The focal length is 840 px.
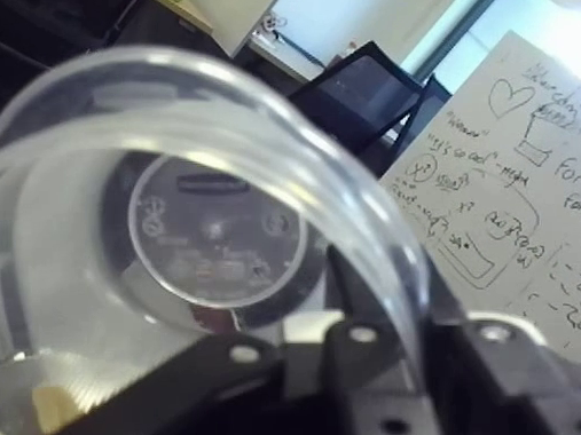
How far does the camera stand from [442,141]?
193.1cm

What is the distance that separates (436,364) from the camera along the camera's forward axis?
0.456ft

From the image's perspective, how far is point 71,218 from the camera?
172 millimetres

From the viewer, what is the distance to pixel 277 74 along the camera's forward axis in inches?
158.71

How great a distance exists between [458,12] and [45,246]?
5028 mm

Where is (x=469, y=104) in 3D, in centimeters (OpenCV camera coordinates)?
(39.9, -25.5, 191.6)

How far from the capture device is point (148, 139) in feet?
0.478

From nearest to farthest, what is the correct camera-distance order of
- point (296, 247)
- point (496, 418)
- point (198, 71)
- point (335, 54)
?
point (496, 418)
point (198, 71)
point (296, 247)
point (335, 54)

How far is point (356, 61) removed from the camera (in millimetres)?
3664

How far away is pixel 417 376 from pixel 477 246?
168.3 cm

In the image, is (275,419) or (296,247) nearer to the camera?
(275,419)

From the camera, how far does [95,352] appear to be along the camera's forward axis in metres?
0.178

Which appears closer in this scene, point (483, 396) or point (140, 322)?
point (483, 396)

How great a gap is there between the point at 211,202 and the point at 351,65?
3.558 metres

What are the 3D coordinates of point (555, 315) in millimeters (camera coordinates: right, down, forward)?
(491, 182, 1610)

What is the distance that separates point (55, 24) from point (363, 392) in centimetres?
301.7

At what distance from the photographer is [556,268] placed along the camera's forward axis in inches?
64.57

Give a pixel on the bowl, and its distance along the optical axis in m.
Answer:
(39, 287), 0.172 m
